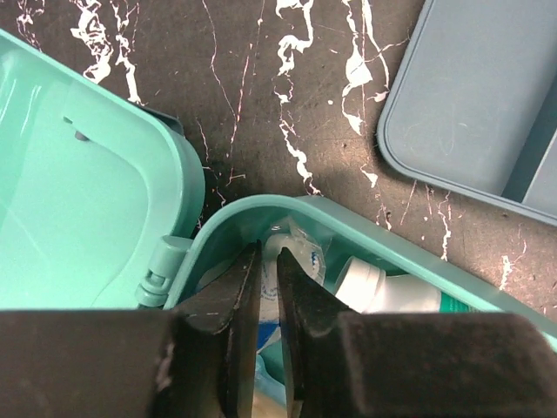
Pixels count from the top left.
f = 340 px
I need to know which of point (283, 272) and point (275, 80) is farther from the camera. Point (275, 80).
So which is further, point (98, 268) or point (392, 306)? Point (392, 306).
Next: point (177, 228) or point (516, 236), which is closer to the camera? Point (177, 228).
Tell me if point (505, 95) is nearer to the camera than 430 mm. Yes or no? Yes.
